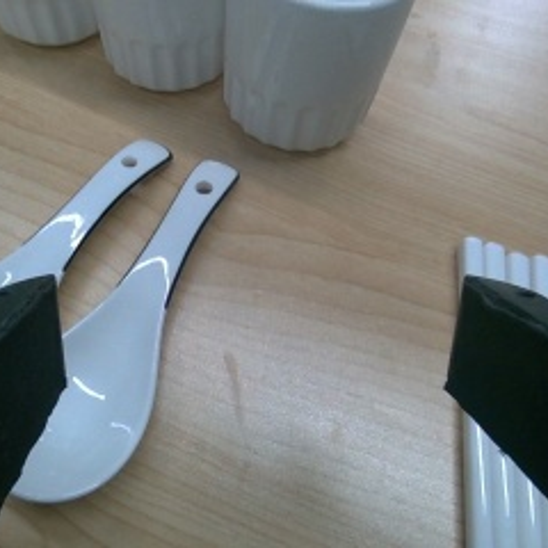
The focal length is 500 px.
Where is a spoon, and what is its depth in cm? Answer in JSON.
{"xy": [85, 446], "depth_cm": 13.5}
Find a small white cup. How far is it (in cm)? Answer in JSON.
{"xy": [160, 33], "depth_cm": 19.0}
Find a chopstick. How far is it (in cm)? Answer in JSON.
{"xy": [512, 519], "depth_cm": 14.0}
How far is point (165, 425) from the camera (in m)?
0.156
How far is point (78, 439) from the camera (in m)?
0.136
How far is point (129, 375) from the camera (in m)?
0.151
